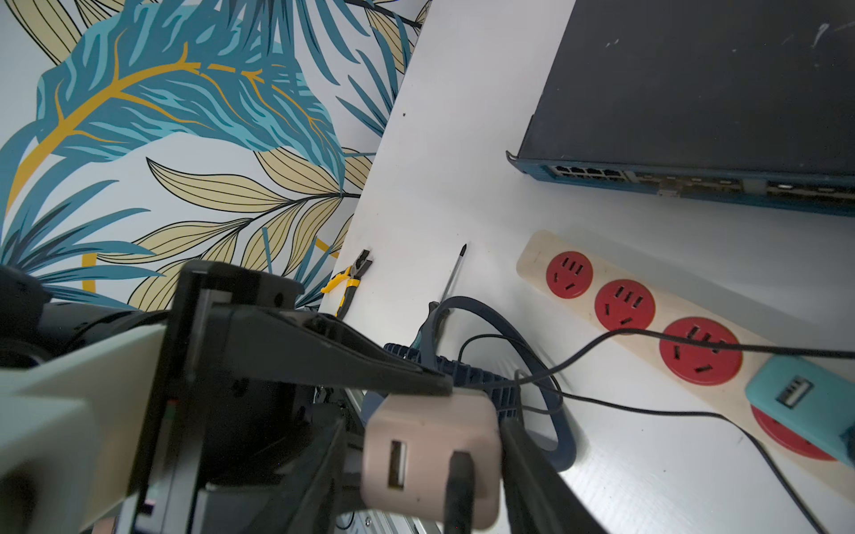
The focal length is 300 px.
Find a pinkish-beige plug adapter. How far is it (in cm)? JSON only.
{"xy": [417, 429], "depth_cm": 8.7}
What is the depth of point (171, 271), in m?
0.554
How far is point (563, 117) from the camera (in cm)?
26.5
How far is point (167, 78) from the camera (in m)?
0.469
